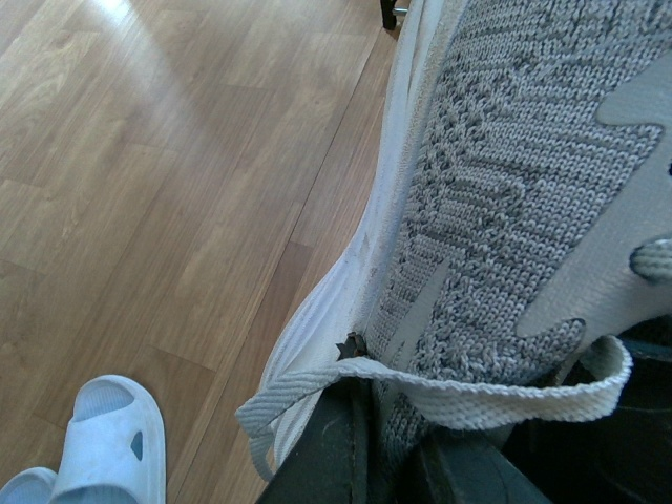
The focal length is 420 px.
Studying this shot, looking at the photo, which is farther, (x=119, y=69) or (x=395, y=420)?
(x=119, y=69)

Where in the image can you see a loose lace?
(441, 395)

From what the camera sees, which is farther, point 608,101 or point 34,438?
point 34,438

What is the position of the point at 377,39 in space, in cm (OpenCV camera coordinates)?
(6.6, -34.1, 64.9)

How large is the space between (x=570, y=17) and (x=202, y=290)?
21.08 inches

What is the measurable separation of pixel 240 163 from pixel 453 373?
599 mm

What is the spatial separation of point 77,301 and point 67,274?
0.175 ft

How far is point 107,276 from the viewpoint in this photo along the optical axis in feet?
1.975

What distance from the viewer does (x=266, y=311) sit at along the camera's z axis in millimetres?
518

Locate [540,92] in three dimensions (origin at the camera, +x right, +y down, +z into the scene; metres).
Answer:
(0.036, -0.029, 0.073)

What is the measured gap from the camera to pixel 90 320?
0.579 meters

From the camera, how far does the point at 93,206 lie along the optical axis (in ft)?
2.169

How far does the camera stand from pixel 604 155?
0.064 metres

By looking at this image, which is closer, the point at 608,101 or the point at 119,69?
the point at 608,101

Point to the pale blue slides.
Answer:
(105,440)

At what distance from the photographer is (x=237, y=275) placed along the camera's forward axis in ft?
1.803

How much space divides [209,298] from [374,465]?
1.657 ft

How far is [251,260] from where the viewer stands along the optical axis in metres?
0.553

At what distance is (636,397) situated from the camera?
0.224 ft
